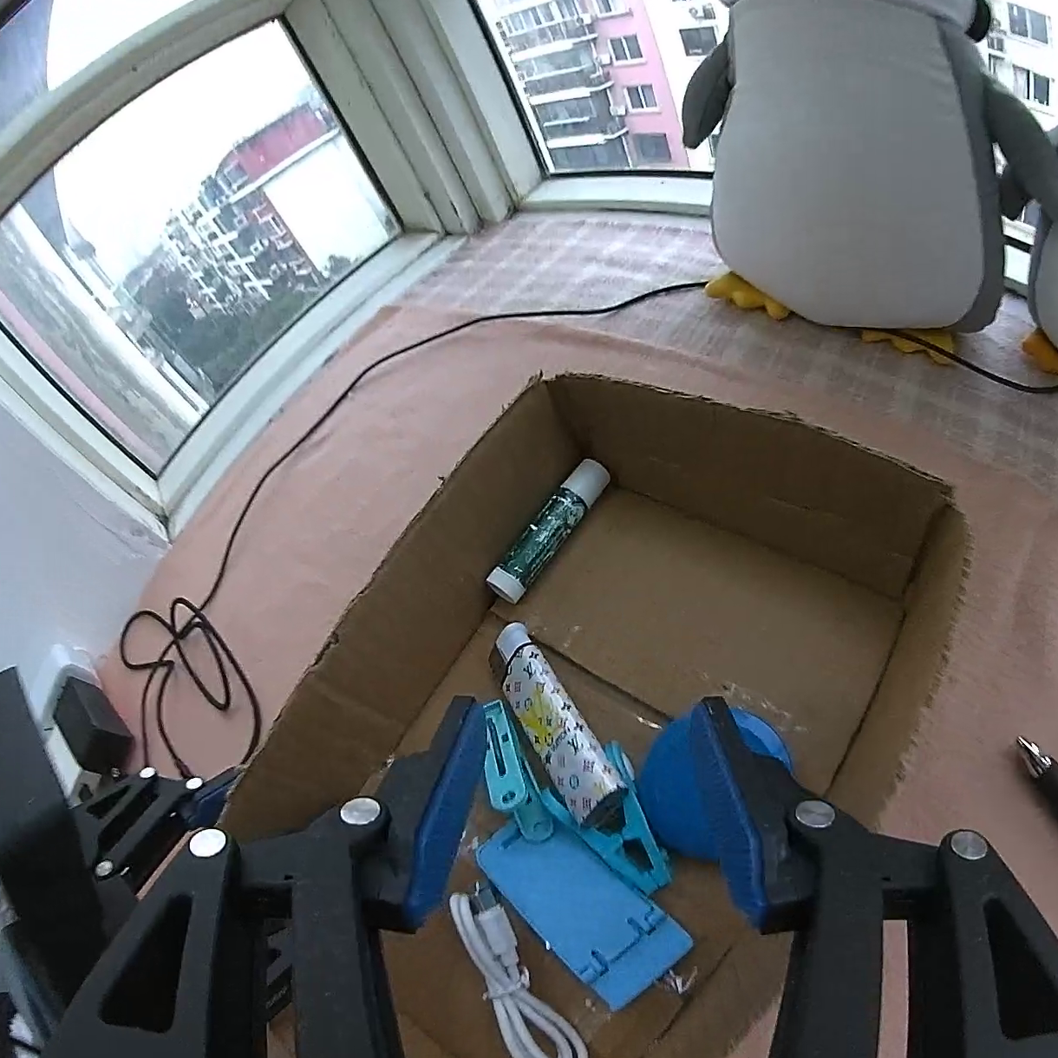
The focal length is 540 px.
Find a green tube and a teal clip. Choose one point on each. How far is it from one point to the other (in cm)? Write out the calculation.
Green tube: pixel (552, 529), depth ≈ 22.1 cm
Teal clip: pixel (574, 823), depth ≈ 16.4 cm
Gap across the image ≈ 10.1 cm
Depth gap = 22.1 - 16.4 = 5.7 cm
Straight-line distance = √(gap across the image² + depth gap²) = √(10.1² + 5.7²) = 11.6 cm
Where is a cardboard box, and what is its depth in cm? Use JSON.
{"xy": [921, 567], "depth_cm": 15.9}
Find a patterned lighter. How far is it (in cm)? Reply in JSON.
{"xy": [558, 734], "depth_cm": 17.6}
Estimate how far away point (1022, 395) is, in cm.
20.9
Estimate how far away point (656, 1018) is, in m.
0.132
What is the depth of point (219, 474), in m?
0.379
